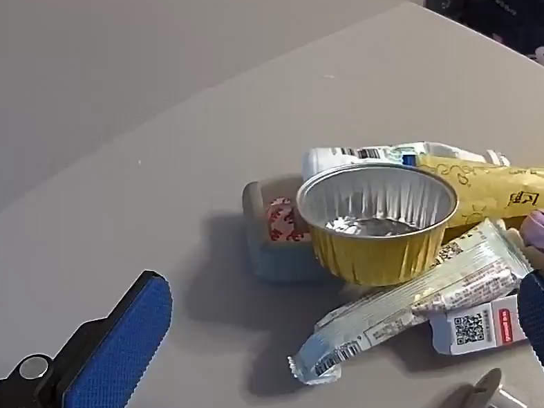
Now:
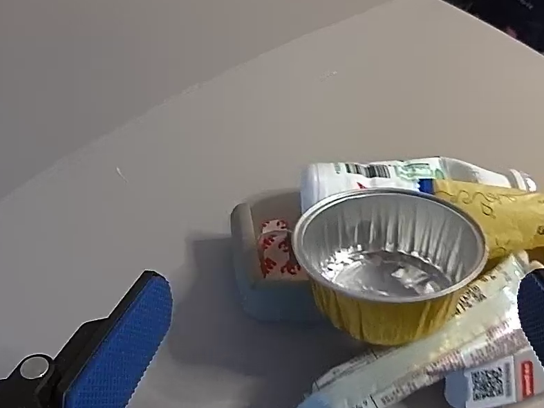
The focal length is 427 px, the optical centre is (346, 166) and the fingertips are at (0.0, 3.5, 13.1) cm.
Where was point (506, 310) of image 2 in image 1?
[482, 262]
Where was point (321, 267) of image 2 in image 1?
[319, 224]
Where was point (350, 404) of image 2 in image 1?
[346, 340]
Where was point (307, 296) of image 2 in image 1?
[309, 254]
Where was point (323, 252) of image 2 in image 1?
[322, 218]
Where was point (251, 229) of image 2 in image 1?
[260, 203]
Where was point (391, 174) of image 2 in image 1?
[380, 155]
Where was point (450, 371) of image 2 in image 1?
[433, 313]
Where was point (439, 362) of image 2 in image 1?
[422, 303]
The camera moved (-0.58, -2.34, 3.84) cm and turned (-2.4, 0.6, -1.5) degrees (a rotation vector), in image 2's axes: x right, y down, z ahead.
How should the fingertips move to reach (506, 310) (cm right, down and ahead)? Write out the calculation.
Same point in image 1: (482, 262)
Lens distortion: too large to triangulate
Depth by eye: about 18.3 cm
Right of the camera: about 7.5 cm
Down from the camera: about 6.8 cm
From the fingertips = (right, down, depth) - fingertips = (7.5, 6.8, 18.3) - (0.0, 3.5, 13.1) = (7.5, 3.3, 5.2) cm
Is that point where the fingertips would close? no
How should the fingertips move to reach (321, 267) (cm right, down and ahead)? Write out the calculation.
Same point in image 1: (319, 224)
Lens distortion: small
With the camera's turn undone = (319, 224) rotated by (2.4, -0.6, 1.5) degrees = (313, 205)
Shift in y = 205 - 267 = -62 px
Pixels from centre = 205 - 166 = 39 px
Depth = (focal length * move down - pixels from centre * move ahead) / shift = (427 * (-2.34) - 39 * 3.84) / (-62) = (-999.18 - 149.76) / (-62) = -1148.94 / (-62) = 18.5 cm
Right of the camera = (x - centre x) * depth / focal length = (321 - 346) * 18.5 / 427 = -1.1 cm
Down from the camera = (y - centre y) * depth / focal length = (267 - 166) * 18.5 / 427 = 4.4 cm
From the fingertips = (right, down, depth) - fingertips = (-1.1, 4.4, 18.5) - (0.0, 3.5, 13.1) = (-1.1, 0.9, 5.4) cm
Is that point where the fingertips would close? no
